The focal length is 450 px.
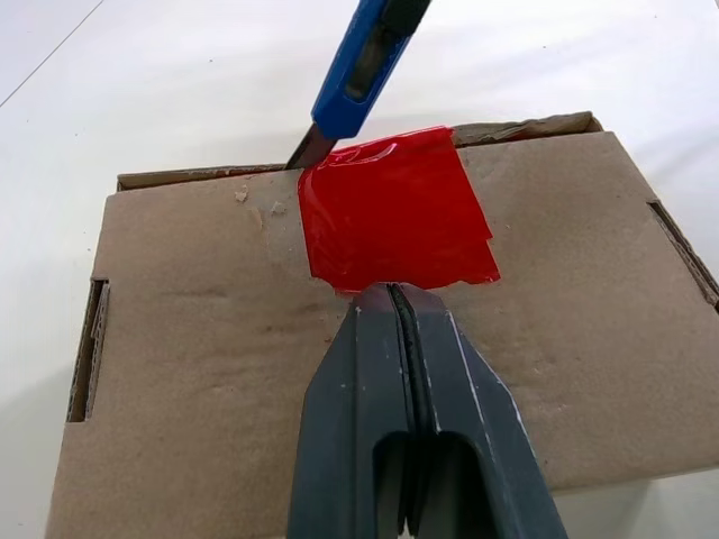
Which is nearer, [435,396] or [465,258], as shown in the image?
[435,396]

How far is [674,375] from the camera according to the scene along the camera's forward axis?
90mm

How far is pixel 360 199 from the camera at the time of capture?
4.41 inches

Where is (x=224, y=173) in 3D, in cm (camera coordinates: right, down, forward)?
(-3.6, -2.7, 12.4)

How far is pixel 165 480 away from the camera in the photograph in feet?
0.268

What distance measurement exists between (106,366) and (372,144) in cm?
8.5

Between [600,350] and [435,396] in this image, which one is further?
[600,350]

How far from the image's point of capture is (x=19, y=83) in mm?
270

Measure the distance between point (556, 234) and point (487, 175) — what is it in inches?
0.91

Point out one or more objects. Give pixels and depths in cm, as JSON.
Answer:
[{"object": "red tape", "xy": [392, 220], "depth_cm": 10.9}]

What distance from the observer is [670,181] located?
0.208 m

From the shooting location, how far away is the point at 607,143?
12.6cm

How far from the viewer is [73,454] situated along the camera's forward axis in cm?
8.5

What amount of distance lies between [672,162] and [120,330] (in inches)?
9.70

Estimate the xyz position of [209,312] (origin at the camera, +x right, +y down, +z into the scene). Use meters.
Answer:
(-0.033, 0.010, 0.102)

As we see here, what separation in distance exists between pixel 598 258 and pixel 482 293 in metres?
0.032

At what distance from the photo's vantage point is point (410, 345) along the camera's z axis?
70 mm

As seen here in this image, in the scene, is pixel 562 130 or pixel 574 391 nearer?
pixel 574 391
